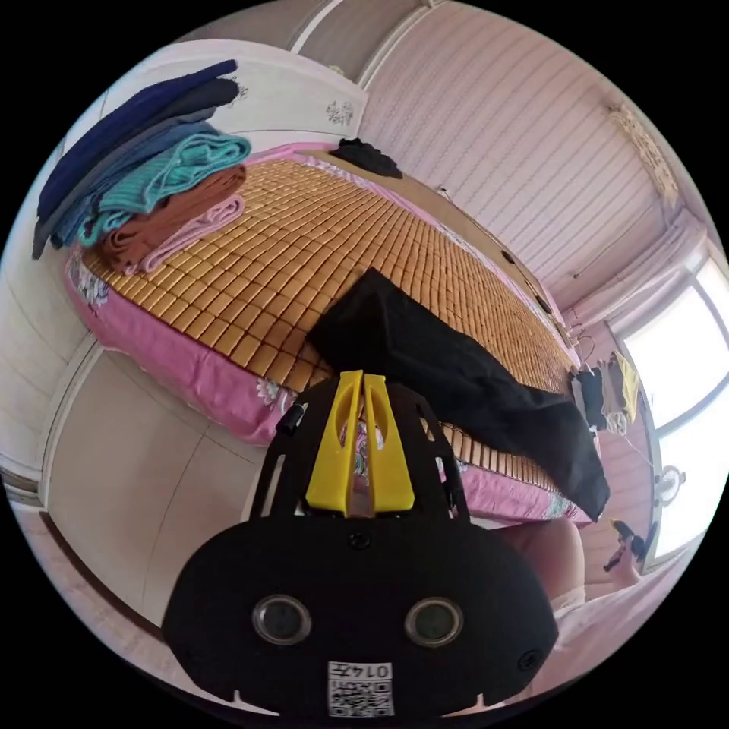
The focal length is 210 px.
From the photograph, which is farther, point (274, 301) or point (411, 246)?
point (411, 246)

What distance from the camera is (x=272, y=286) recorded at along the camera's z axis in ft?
1.053

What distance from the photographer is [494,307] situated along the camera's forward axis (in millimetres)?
706

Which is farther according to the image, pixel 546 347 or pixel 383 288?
pixel 546 347

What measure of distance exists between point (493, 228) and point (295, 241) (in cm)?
224.2

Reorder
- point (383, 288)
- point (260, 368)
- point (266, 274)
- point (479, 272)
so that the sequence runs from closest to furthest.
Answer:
1. point (260, 368)
2. point (266, 274)
3. point (383, 288)
4. point (479, 272)

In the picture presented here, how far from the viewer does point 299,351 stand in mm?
292

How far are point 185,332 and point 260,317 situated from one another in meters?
0.113

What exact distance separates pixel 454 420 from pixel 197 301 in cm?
46.6

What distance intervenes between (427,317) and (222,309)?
38.8cm

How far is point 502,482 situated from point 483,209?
2338mm

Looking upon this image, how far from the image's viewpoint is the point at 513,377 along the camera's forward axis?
55.1 centimetres

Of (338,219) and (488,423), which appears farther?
(338,219)

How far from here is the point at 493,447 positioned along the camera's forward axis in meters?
0.375

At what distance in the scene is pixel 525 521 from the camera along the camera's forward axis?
41.5cm

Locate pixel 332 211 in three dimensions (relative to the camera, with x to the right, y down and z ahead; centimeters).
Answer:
(-10.4, -47.8, 52.8)

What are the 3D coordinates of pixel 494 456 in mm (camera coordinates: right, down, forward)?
(256, 170, 368)

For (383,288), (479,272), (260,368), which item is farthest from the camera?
(479,272)

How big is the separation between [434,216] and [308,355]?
1168mm

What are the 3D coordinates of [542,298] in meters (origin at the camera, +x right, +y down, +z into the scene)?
(1.475, -0.626, 1.382)

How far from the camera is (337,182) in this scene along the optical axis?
0.688 m

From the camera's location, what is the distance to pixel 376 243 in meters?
0.526

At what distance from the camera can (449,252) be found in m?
0.762
